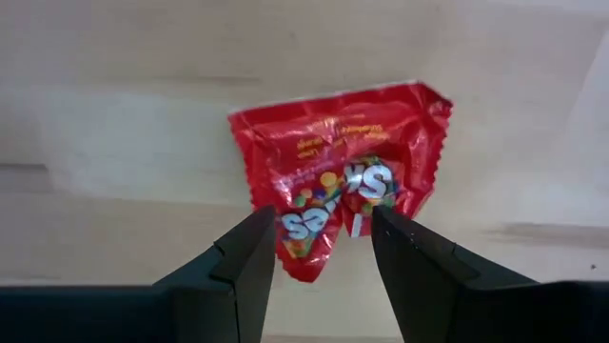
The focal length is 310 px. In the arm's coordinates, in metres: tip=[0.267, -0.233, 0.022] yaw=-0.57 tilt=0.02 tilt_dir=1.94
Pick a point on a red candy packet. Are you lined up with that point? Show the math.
Red candy packet: at (344, 191)
Going straight down, the gripper lands at: (331, 210)
Offset right in the image ≈ 0.006 m
Offset up in the image ≈ 0.006 m
Image right, in the arm's axes = (cos(yaw), sin(yaw)) = (cos(-0.57), sin(-0.57)) = (0.842, -0.540)
Image up, in the arm's axes = (-sin(yaw), cos(yaw)) = (0.540, 0.842)
Move = offset right × image right + offset up × image up = 0.006 × (0.842, -0.540) + 0.006 × (0.540, 0.842) = (0.008, 0.002) m
Target = tip + move = (0.267, -0.233) + (0.008, 0.002) = (0.275, -0.231) m
Distance to move = √(0.008² + 0.002²) = 0.008 m
Lined up (within 0.02 m)? 0.008 < 0.02, so yes
